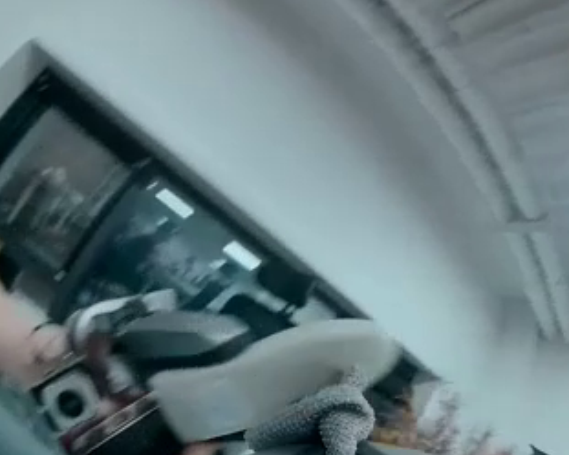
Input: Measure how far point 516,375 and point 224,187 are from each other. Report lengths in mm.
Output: 3247 mm
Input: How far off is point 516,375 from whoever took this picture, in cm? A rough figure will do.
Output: 197 cm
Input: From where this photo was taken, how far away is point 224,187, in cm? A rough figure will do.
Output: 172 cm
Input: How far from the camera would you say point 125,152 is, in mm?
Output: 1768 mm
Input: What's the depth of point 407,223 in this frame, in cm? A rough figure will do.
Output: 212 cm
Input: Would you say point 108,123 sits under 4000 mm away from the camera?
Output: yes
